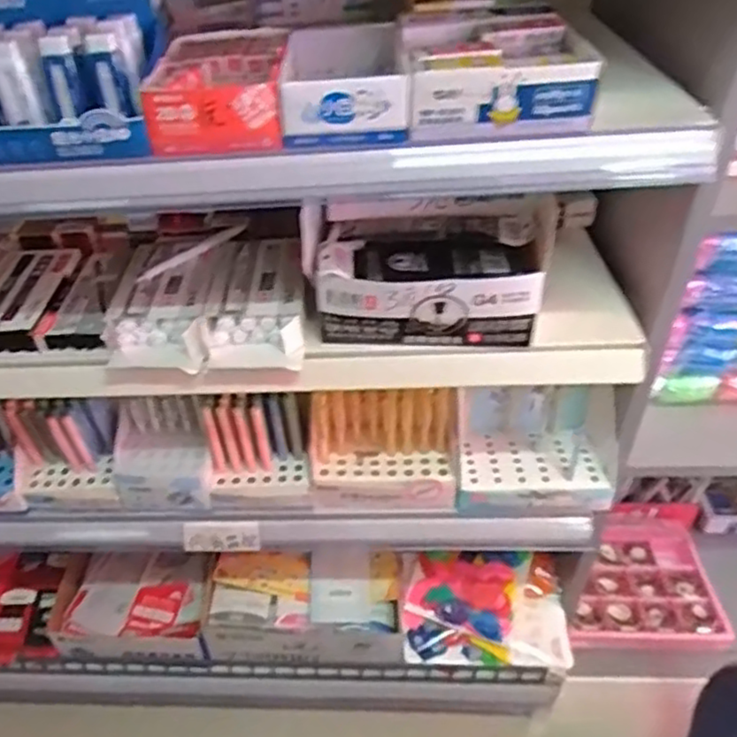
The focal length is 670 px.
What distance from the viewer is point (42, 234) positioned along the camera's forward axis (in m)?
0.711

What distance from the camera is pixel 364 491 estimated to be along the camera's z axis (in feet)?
2.515

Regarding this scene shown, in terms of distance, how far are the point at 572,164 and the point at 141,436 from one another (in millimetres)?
550

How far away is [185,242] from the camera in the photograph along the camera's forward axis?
70.4 cm

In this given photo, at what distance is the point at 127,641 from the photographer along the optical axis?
92.5cm

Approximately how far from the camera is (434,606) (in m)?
0.980

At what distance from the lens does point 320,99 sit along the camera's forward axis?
462 mm

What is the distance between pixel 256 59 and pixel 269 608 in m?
0.711

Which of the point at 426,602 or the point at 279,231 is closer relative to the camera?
the point at 279,231

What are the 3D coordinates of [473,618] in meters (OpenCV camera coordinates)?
(0.141, 0.344, 0.960)

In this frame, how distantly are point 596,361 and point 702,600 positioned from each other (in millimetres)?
653

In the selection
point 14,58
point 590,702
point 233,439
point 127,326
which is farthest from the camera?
point 590,702

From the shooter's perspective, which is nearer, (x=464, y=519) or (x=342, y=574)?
(x=464, y=519)

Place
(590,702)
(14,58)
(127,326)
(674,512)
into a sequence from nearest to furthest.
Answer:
(14,58)
(127,326)
(590,702)
(674,512)

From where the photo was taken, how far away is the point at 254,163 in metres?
0.488

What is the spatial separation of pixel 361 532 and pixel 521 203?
0.410 meters

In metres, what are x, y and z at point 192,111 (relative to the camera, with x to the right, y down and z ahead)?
(-0.126, -0.184, 0.462)

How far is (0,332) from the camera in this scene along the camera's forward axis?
0.610m

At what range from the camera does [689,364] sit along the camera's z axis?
0.815 m

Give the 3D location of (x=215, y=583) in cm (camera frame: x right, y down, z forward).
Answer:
(-22.0, 30.6, 94.9)

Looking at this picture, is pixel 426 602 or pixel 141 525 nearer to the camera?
pixel 141 525

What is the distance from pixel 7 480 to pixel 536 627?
2.386ft

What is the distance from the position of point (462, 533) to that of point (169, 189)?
518mm
